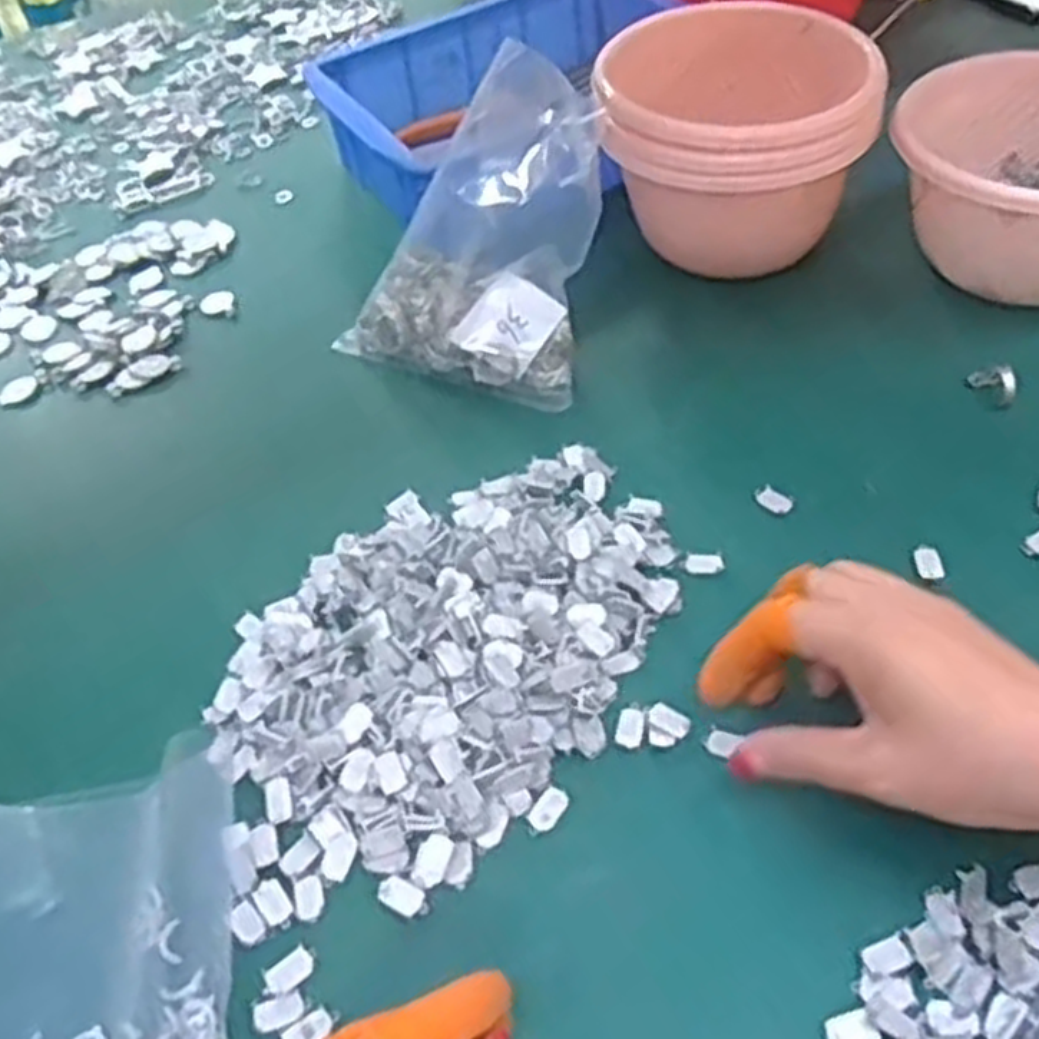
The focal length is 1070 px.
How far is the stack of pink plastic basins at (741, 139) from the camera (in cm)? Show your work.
Edges: (592, 84), (888, 84)
True size ≈ 17.1 cm
Size in the image = 888 - 592 = 296 px
Depth = focal length · true size / size in the image = 1070 · 17.1 / 296 = 61.8 cm
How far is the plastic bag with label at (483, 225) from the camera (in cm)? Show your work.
Edges: (545, 55), (372, 361)
True size ≈ 18.4 cm
Size in the image = √((545 - 372)² + (361 - 55)²) = 352 px
Depth = focal length · true size / size in the image = 1070 · 18.4 / 352 = 55.9 cm
